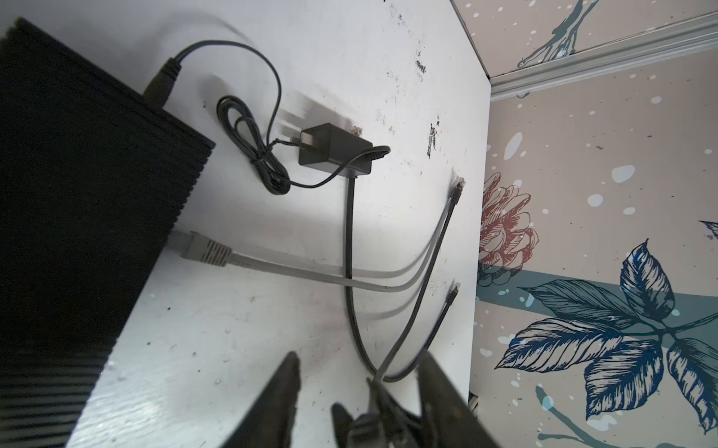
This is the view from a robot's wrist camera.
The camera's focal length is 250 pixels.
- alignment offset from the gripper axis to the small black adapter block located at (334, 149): 1.4 cm left, 4.9 cm up
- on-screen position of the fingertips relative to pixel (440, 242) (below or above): below
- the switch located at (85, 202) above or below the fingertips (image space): above
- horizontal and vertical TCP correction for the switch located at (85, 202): 10.0 cm left, 5.1 cm up
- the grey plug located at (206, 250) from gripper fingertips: 9.5 cm
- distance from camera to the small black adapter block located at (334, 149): 17.6 cm
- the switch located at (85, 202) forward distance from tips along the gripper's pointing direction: 2.6 cm
